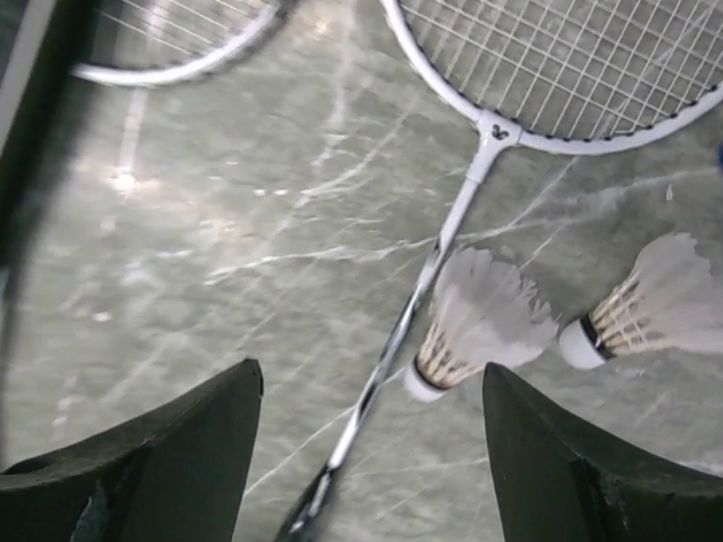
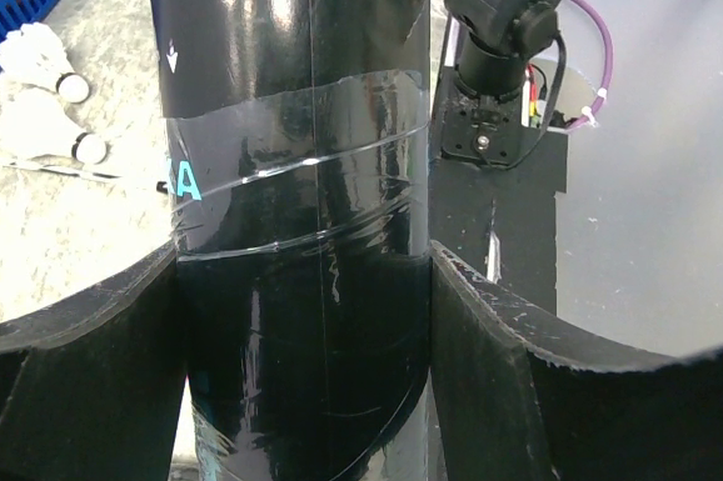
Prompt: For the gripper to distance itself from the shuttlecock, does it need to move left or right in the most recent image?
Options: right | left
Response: right

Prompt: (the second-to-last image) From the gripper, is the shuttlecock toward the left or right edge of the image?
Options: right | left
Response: right

